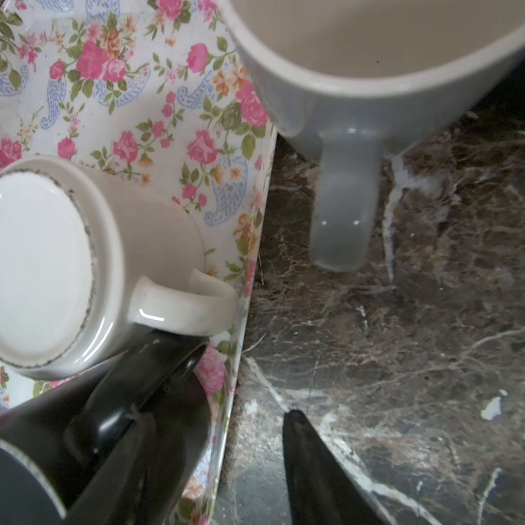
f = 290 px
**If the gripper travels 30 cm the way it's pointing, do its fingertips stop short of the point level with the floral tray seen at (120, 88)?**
no

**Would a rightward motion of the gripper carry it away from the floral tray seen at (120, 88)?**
yes

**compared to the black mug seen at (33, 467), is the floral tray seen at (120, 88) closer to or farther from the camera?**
farther

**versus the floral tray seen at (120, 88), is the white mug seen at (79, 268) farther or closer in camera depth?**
closer

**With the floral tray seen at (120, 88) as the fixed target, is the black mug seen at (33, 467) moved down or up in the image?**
up

